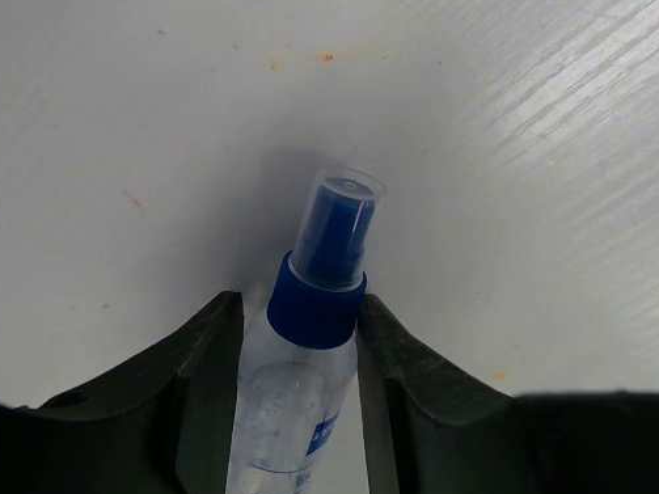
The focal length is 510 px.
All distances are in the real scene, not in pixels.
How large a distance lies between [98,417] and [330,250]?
0.226 feet

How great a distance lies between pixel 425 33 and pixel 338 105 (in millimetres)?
25

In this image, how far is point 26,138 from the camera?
0.13 meters

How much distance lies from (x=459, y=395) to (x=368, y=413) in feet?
0.13

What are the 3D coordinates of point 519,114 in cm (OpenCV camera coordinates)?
(4.6, -3.2, 12.4)

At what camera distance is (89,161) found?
0.13 meters

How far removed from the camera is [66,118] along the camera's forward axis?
126 mm

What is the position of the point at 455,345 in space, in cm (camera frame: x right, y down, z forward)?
(3.9, 3.0, 15.9)

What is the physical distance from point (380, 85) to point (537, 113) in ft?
0.13

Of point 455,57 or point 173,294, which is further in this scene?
point 173,294

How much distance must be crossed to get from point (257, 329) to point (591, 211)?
9.3cm

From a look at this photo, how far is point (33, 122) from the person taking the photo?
0.417ft

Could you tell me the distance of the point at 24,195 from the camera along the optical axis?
137mm

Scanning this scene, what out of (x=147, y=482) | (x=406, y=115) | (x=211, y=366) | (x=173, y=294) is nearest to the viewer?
(x=147, y=482)

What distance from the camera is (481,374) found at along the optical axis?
0.17 meters

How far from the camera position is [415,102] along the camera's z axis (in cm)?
12.3

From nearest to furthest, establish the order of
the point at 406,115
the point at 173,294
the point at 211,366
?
1. the point at 211,366
2. the point at 406,115
3. the point at 173,294

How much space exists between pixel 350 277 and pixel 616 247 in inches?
3.01

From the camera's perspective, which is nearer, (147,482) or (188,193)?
(147,482)

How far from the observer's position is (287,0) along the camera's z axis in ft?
0.37

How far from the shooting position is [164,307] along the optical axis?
154 mm

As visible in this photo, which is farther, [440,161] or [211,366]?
[440,161]

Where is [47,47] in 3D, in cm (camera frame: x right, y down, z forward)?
(-6.6, -4.7, 11.8)
